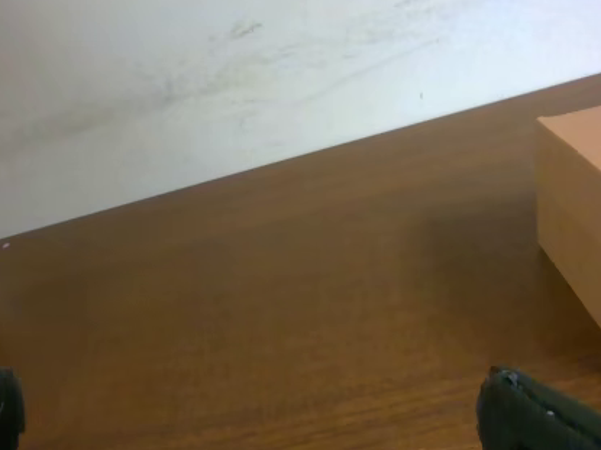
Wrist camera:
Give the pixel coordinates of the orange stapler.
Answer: Can't see any orange stapler
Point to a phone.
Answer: Can't see any phone
